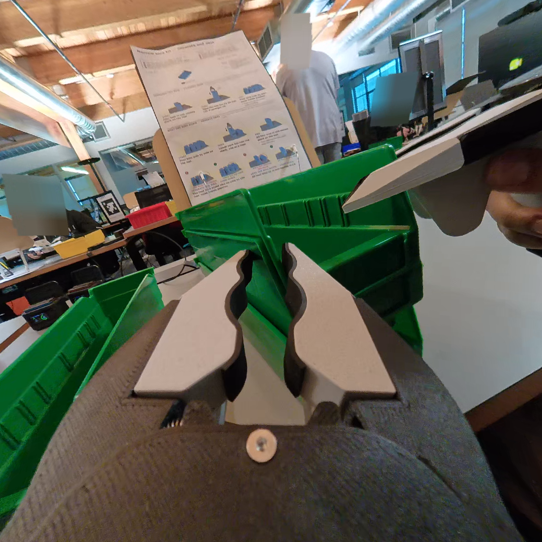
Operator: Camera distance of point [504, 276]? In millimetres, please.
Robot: Roughly 308 millimetres
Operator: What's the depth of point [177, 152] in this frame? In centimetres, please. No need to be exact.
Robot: Roughly 53 centimetres
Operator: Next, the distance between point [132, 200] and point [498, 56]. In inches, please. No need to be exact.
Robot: Roughly 266 inches
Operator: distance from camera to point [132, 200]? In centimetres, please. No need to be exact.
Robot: Roughly 319 centimetres
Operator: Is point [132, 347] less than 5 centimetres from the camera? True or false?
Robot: False
